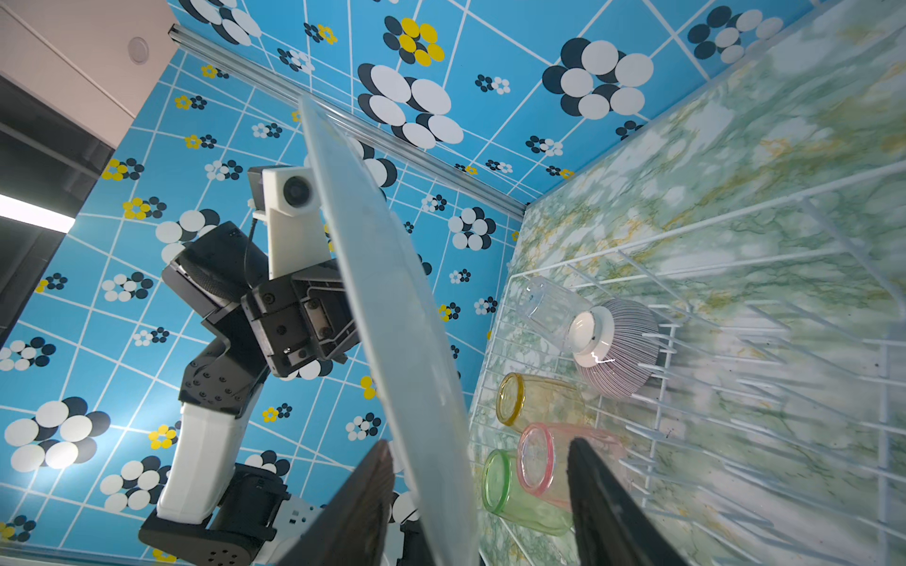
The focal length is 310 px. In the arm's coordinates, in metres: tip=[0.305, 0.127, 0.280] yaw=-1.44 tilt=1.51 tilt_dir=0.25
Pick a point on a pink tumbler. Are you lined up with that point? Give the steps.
Pink tumbler: at (542, 453)
Going straight down, the gripper lands at: (475, 454)
Error right in the picture ≈ -0.161 m, ignoring height (the point only appears right of the landing spot because of the viewpoint)
Error up in the picture ≈ 0.116 m
Picture right, in the arm's axes = (cos(yaw), sin(yaw)) = (cos(-1.44), sin(-1.44)) = (0.130, -0.991)
Picture up, in the arm's axes = (-sin(yaw), cos(yaw)) = (0.991, 0.130)
Move = error right · picture right + error up · picture up = -0.161 · (0.130, -0.991) + 0.116 · (0.991, 0.130) = (0.094, 0.175) m
New position = tip + move = (0.305, 0.127) + (0.094, 0.175) = (0.399, 0.302) m
Length of the move = √(0.094² + 0.175²) = 0.199 m
Lined up (within 0.02 m)? 0.199 ≥ 0.02, so no
